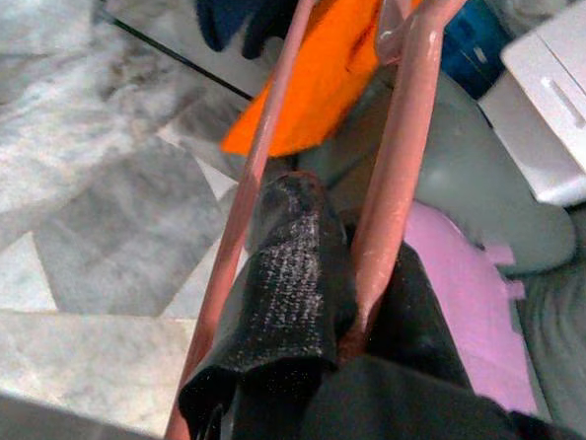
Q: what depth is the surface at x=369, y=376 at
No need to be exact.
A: Its depth is about 7 centimeters.
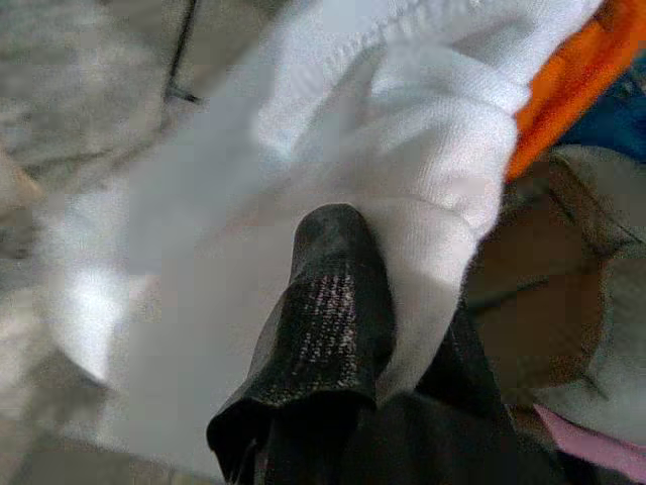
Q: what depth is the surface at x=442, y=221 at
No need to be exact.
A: Its depth is about 7 centimeters.
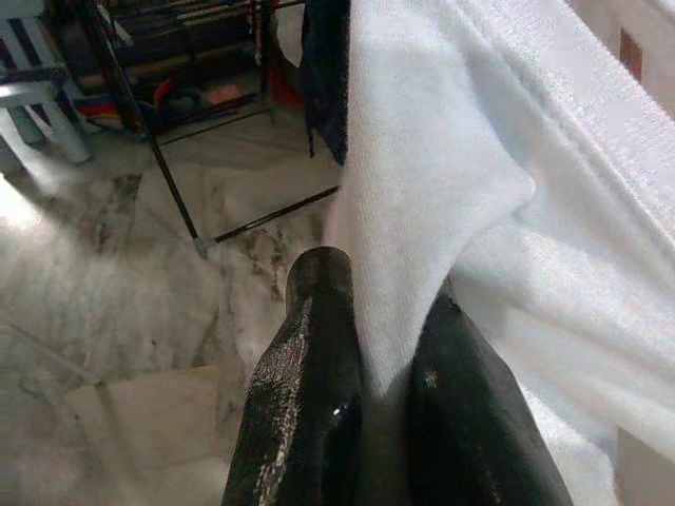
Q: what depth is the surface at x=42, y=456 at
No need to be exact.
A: Its depth is about 83 centimeters.
